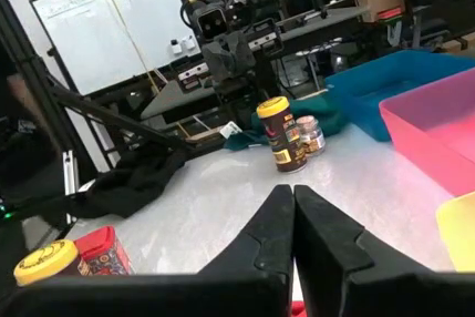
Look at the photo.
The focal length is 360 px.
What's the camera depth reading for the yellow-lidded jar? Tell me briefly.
Measured from the camera, the yellow-lidded jar is 533 mm away.
